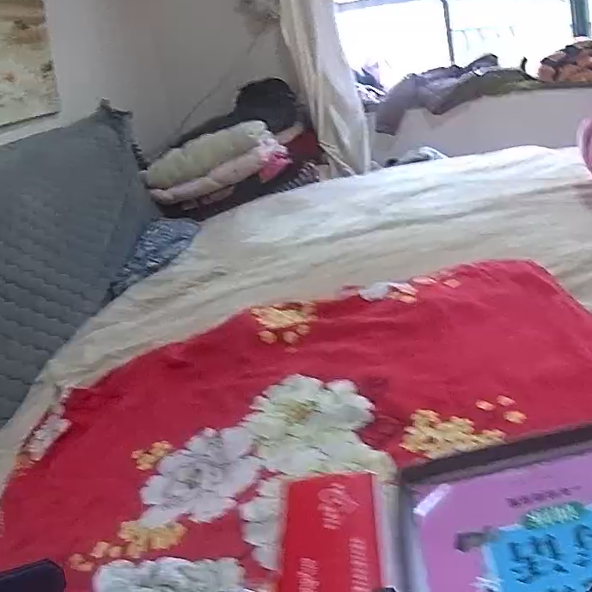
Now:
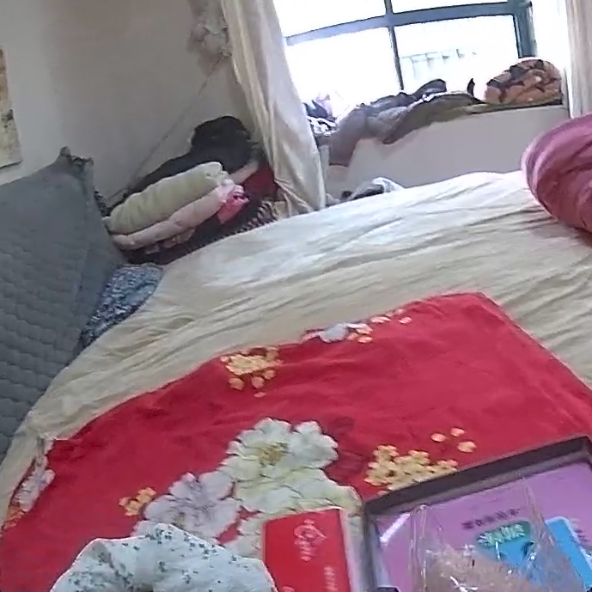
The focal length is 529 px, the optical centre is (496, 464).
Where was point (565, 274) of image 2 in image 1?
out of view
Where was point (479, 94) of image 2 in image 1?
[532, 71]
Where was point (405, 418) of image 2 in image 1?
[448, 383]
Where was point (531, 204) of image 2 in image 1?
[585, 178]
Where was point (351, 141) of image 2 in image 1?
[400, 110]
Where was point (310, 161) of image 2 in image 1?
[357, 126]
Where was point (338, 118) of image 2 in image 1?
[387, 86]
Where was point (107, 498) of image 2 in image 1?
[120, 450]
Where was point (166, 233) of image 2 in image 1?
[204, 189]
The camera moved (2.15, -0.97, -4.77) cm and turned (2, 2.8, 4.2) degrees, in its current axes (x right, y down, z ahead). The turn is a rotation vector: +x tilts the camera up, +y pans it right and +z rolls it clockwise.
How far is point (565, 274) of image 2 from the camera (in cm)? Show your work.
Match in image 1: out of view, so can't triangulate
Depth by eye ≈ 90.5 cm
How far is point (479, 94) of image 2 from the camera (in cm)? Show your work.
Match in image 1: (532, 71)
Lens distortion: too large to triangulate
Depth by eye ≈ 248.6 cm
